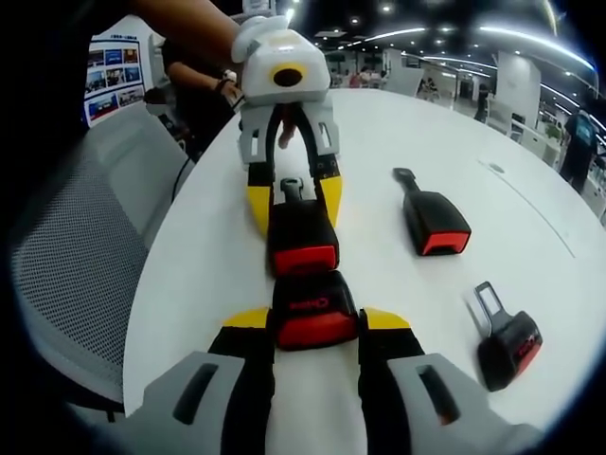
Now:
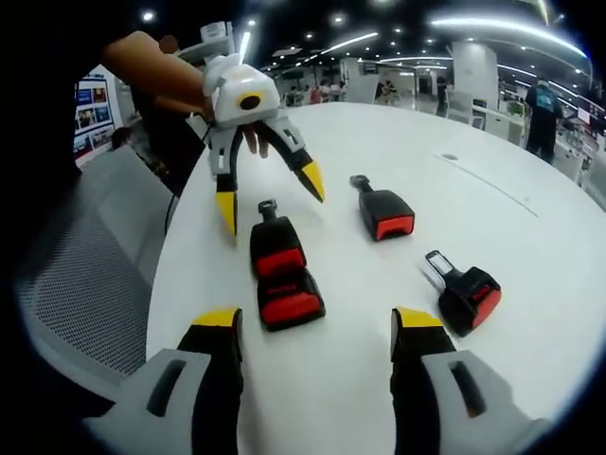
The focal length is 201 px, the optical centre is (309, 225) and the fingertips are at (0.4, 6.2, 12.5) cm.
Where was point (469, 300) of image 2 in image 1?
[514, 354]
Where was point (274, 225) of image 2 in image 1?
[300, 209]
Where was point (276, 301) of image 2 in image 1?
[300, 320]
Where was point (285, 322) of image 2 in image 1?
[307, 345]
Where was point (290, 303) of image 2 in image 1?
[317, 324]
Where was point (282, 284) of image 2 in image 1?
[310, 298]
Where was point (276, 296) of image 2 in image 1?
[300, 313]
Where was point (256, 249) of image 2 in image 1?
[275, 236]
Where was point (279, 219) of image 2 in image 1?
[306, 202]
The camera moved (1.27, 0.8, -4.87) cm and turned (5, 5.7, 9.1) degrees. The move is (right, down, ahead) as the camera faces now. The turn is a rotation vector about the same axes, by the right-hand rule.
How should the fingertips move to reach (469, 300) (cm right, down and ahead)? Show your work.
Same point in image 1: (514, 354)
Lens distortion: too large to triangulate
Depth by eye ≈ 10.6 cm
Right of the camera ≈ 11.9 cm
Down from the camera ≈ 5.6 cm
From the fingertips = (right, down, depth) − fingertips = (11.9, 5.6, 10.6) − (0.4, 6.2, 12.5) = (11.5, -0.6, -1.9) cm
Would closing now pinch that exact spot? no
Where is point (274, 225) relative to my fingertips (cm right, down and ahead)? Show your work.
Same point in image 1: (300, 209)
Lens distortion: small
Corrected for the turn = (300, 209) rotated by (-5, -5.7, -9.1) degrees = (279, 230)
Shift in x = 279 − 274 = 5 px, too small to triangulate
Depth by eye ≈ 21.6 cm
Right of the camera = (x − centre x) × depth ÷ focal length = (274 − 309) × 21.6 ÷ 201 = -3.8 cm
Down from the camera = (y − centre y) × depth ÷ focal length = (225 − 225) × 21.6 ÷ 201 = 0.0 cm
From the fingertips = (right, down, depth) − fingertips = (-3.8, 0.0, 21.6) − (0.4, 6.2, 12.5) = (-4.2, -6.2, 9.1) cm
Would closing now pinch that exact spot? no
